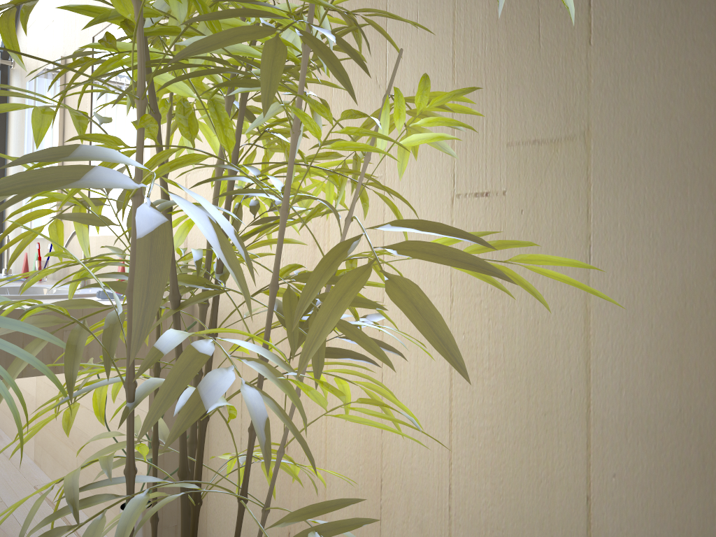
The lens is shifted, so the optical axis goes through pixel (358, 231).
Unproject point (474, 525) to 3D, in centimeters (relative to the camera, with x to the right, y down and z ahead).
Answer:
(20, 51, 107)

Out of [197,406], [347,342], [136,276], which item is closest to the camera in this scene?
[136,276]

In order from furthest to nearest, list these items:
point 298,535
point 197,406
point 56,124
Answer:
point 56,124 → point 298,535 → point 197,406

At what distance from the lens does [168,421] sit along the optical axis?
1824mm

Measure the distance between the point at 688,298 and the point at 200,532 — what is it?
1.55m

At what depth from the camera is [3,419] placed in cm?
314

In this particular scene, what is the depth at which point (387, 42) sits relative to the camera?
1272mm

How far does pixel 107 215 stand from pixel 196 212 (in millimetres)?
2259

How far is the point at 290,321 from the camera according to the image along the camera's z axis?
2.10 feet

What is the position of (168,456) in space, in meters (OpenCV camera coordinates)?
(-0.56, 0.66, 1.82)

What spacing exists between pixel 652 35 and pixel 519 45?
219mm

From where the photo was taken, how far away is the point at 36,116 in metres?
0.76

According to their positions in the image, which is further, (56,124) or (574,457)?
(56,124)

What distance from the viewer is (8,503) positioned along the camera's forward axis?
2.25 m

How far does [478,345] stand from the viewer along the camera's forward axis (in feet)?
3.52

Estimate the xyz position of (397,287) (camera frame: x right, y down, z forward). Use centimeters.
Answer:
(3, 4, 48)

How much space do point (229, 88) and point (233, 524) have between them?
132cm

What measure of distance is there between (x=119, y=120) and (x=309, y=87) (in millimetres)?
1257

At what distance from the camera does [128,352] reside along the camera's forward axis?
1.96 feet

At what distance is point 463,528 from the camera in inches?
42.7

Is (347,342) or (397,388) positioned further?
(347,342)

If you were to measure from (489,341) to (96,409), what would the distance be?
0.62 m

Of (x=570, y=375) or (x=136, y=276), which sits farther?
(x=570, y=375)
